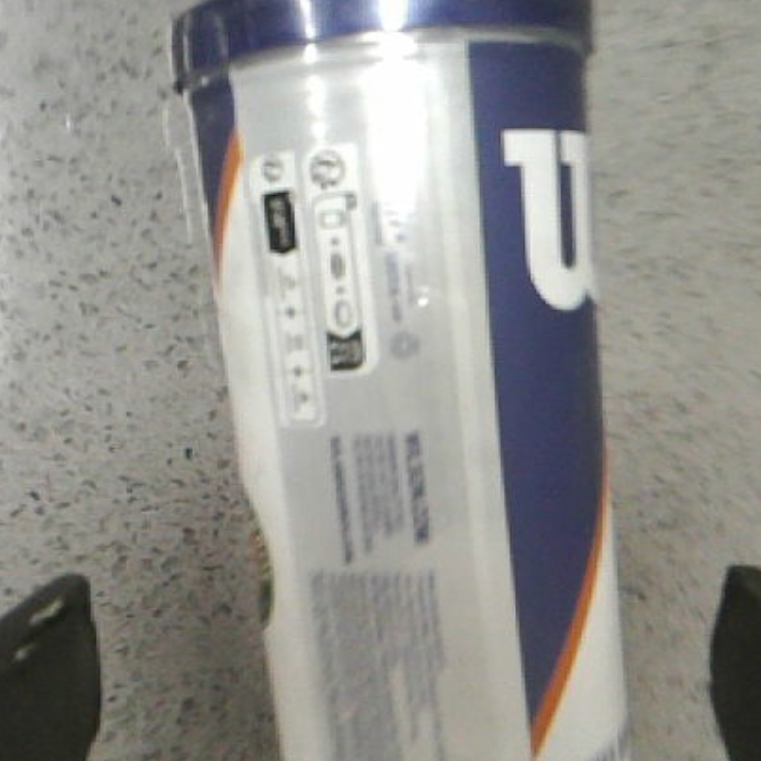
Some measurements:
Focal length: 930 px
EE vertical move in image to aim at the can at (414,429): up
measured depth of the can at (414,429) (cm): 10
